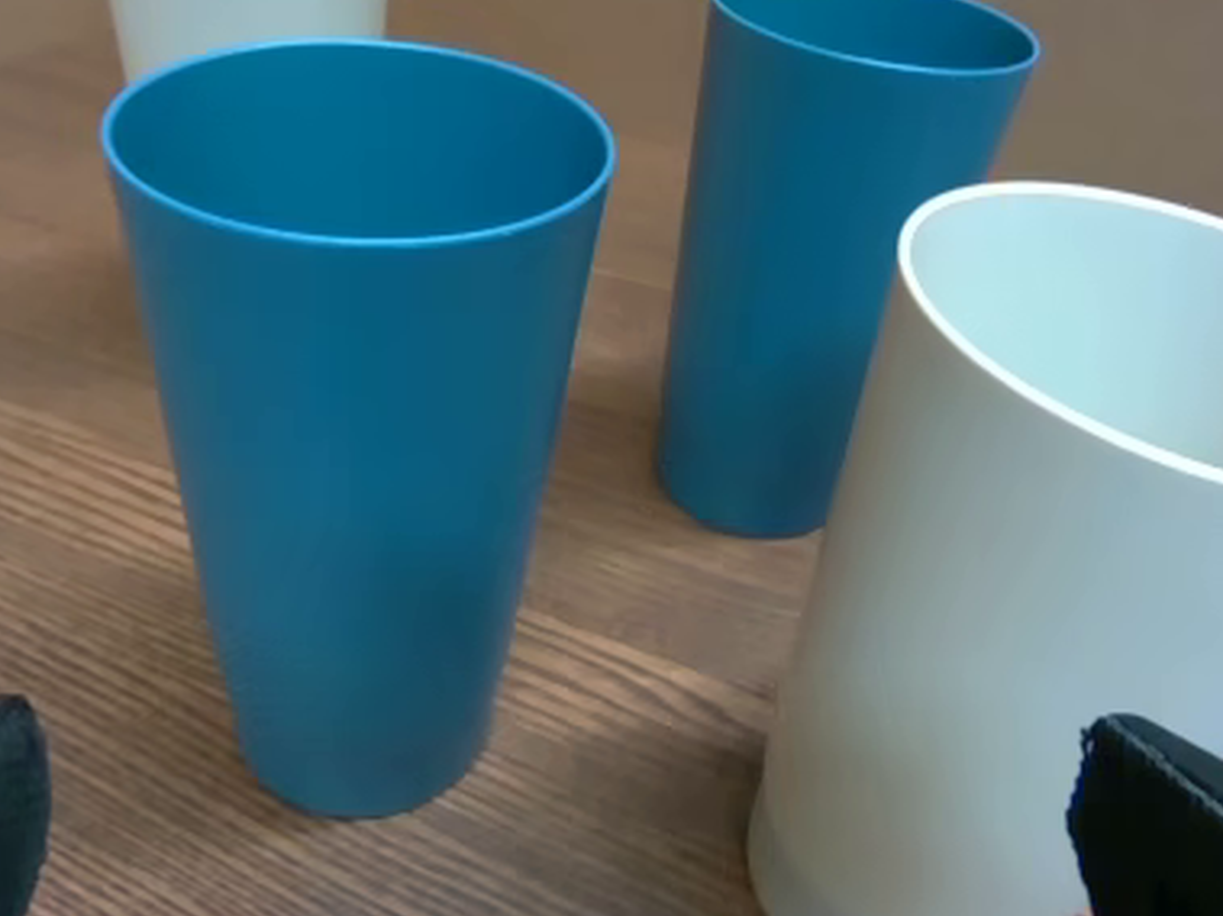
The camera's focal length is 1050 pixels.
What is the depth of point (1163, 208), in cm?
19.7
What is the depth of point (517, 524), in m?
0.22
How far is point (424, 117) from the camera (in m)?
0.23
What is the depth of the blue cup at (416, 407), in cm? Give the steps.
Actual span ≈ 16.4 cm
Edges: (336, 42), (487, 725)
Span in the image = √((487 - 336)² + (725 - 42)²) = 699 px
Distance from the camera = focal length × actual span / span in the image = 1050 × 16.4 / 699 = 24.6 cm
